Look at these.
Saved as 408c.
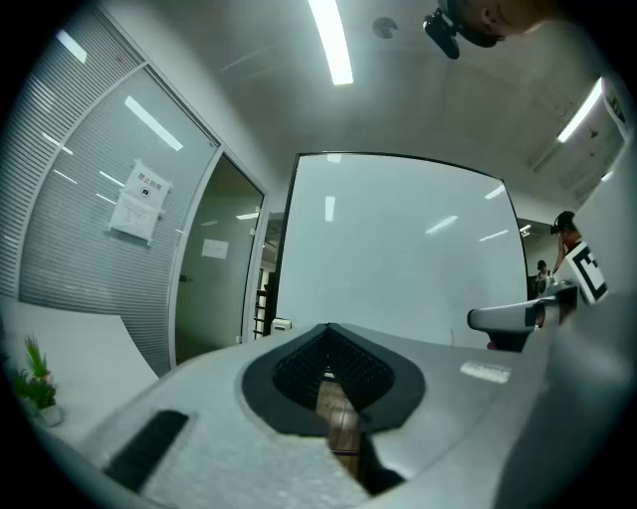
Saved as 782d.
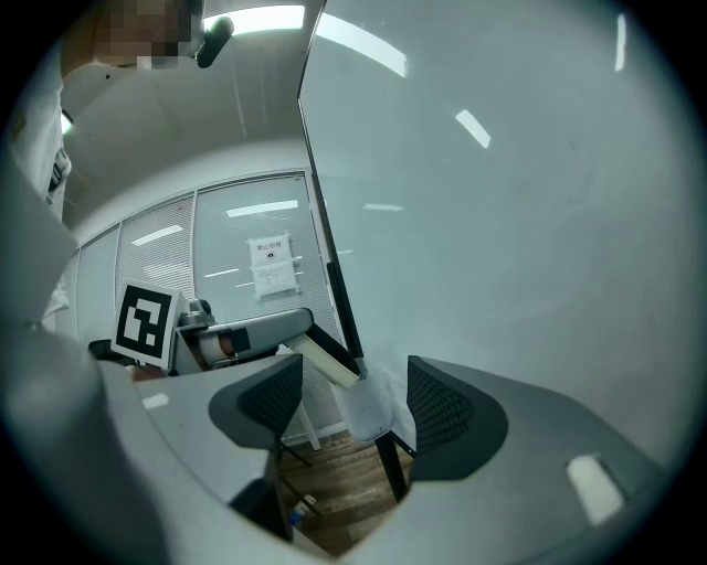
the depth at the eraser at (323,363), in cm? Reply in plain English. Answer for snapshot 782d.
Along the camera's viewing axis, the eraser at (323,363) is 16.6 cm out.

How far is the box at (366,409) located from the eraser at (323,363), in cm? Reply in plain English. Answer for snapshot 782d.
The segment joining the box at (366,409) and the eraser at (323,363) has a length of 8.4 cm.

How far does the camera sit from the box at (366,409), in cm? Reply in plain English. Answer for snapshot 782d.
Measured from the camera, the box at (366,409) is 17.2 cm away.

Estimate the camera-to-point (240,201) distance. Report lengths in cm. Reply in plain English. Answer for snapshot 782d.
Looking through the camera, point (240,201) is about 122.6 cm away.

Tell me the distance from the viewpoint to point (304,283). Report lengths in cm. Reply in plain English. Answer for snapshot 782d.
The range from the camera to point (304,283) is 128.2 cm.

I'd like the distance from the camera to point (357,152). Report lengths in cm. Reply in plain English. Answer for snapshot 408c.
Point (357,152) sits 60.8 cm from the camera.

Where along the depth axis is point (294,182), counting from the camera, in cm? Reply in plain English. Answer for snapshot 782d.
Looking through the camera, point (294,182) is about 138.8 cm away.

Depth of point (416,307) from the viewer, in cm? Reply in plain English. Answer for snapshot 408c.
Point (416,307) lies at roughly 44.0 cm from the camera.

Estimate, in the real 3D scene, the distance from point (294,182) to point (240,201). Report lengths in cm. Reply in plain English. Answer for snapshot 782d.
The direct distance between point (294,182) and point (240,201) works out to 52.1 cm.

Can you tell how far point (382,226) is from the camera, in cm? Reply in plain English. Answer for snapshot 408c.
Relative to the camera, point (382,226) sits at a depth of 51.6 cm.

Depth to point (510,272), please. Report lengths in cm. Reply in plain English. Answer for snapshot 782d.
In camera coordinates, point (510,272) has a depth of 6.4 cm.

